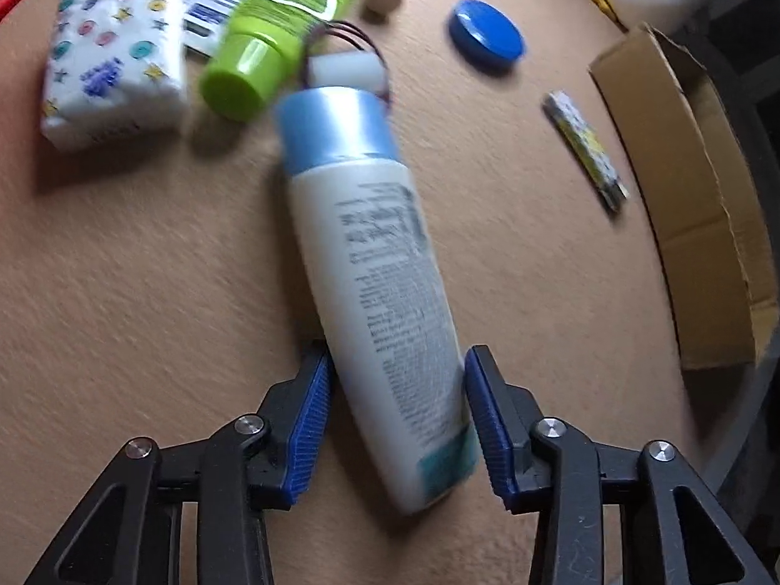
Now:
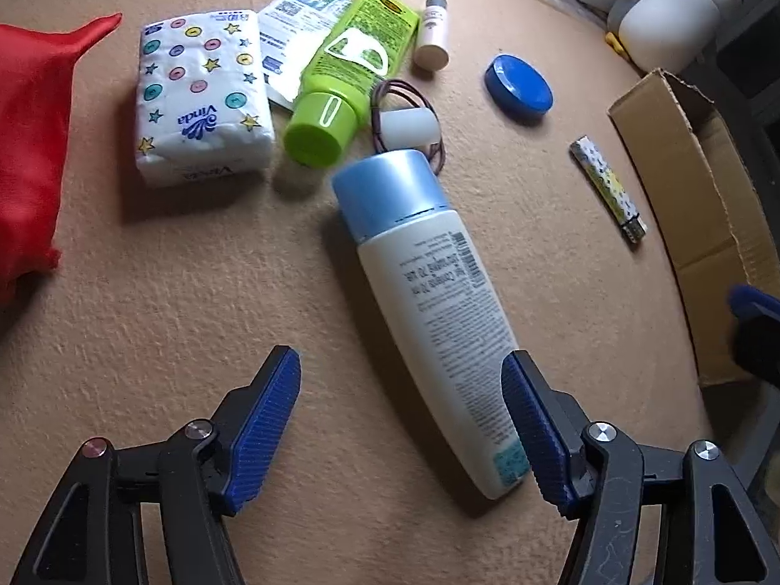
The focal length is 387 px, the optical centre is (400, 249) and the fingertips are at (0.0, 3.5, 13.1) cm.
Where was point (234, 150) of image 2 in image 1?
[139, 105]
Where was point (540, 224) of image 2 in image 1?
[505, 186]
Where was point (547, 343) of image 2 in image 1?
[508, 321]
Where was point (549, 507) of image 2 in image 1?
[499, 505]
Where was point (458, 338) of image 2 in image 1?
[393, 304]
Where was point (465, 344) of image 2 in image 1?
[399, 313]
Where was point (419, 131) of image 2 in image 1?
[360, 76]
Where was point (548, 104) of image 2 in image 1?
[519, 52]
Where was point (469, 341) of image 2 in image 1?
[405, 311]
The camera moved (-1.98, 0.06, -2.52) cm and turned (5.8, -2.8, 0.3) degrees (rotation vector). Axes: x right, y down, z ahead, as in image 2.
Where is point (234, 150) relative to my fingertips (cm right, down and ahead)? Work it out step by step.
In image 1: (139, 105)
Lens distortion: too large to triangulate
Depth ~ 13.8 cm
Right of the camera ~ -6.5 cm
Down from the camera ~ -3.9 cm
Offset = (right, down, depth) - fingertips = (-6.5, -3.9, 13.8) - (0.0, 3.5, 13.1) = (-6.5, -7.4, 0.7) cm
Would closing now pinch that exact spot? no
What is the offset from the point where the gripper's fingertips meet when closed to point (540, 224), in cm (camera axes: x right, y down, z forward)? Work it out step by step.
In image 1: (505, 186)
Lens distortion: too large to triangulate
Depth ~ 21.8 cm
Right of the camera ~ 8.3 cm
Down from the camera ~ -1.4 cm
Offset = (right, down, depth) - fingertips = (8.3, -1.4, 21.8) - (0.0, 3.5, 13.1) = (8.3, -4.9, 8.7) cm
Would closing now pinch that exact spot? no
